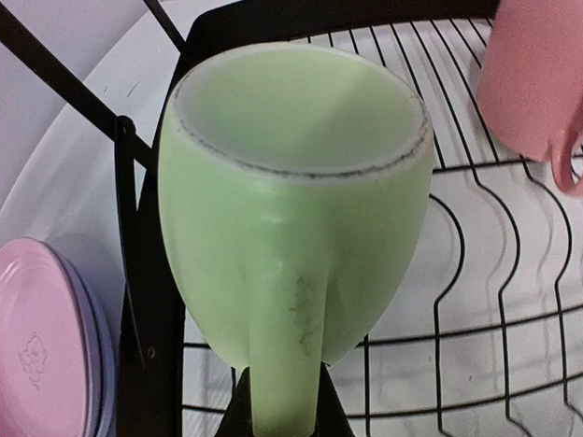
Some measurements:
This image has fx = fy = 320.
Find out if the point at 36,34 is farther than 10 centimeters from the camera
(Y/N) Y
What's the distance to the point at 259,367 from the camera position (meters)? The distance from the camera to the point at 259,367 is 0.053 meters.
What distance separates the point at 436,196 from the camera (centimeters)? The depth of the point at 436,196 is 17.3 centimeters.
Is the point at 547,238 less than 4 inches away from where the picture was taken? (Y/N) N
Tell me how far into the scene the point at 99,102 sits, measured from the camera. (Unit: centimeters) Seen from the camera, the point at 99,102 lies at a depth of 11.5 centimeters.
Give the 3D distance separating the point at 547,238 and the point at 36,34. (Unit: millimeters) distance from the point at 547,238 to the point at 36,34 is roughly 593 millimeters
